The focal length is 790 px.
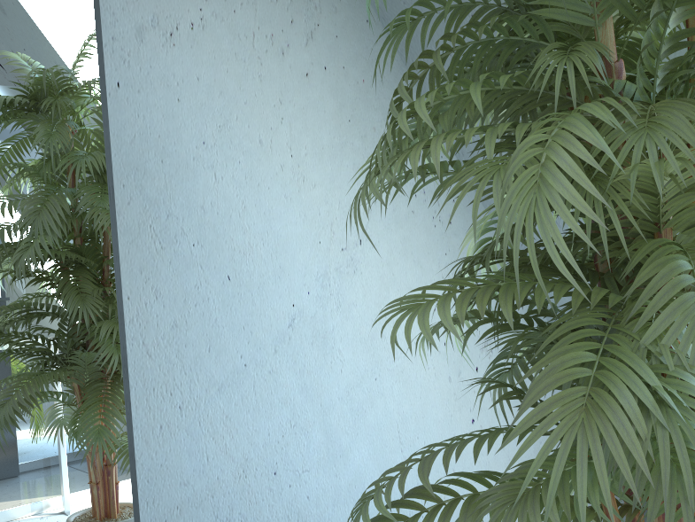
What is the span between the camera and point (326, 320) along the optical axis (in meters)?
2.16

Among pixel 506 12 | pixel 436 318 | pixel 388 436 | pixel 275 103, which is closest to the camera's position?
pixel 506 12

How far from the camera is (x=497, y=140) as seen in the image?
2.41 m

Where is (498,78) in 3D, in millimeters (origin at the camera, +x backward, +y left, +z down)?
(-1115, -212, -256)

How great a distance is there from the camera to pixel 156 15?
1.87 metres

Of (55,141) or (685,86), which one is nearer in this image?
(685,86)

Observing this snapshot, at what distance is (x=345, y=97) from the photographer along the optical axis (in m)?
2.26

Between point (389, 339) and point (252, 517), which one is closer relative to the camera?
point (252, 517)

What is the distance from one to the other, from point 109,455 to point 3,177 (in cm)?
65

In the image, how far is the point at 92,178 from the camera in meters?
1.76

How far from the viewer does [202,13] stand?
1958 millimetres

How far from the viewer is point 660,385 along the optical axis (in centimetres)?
86

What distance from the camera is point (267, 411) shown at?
6.61 feet

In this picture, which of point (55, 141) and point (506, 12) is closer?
point (506, 12)

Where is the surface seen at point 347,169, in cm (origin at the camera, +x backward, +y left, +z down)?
(-225, 0, -26)

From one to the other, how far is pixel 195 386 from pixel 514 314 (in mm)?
847

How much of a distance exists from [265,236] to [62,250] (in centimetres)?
54

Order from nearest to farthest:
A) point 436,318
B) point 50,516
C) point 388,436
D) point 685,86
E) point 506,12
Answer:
point 685,86 → point 506,12 → point 50,516 → point 388,436 → point 436,318

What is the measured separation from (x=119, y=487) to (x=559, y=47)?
4.28ft

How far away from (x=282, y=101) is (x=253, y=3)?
0.26 meters

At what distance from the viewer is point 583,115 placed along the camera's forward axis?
3.22 ft

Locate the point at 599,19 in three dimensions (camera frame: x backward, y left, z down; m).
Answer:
(-1.20, -0.38, -0.36)

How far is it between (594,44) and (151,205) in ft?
3.62
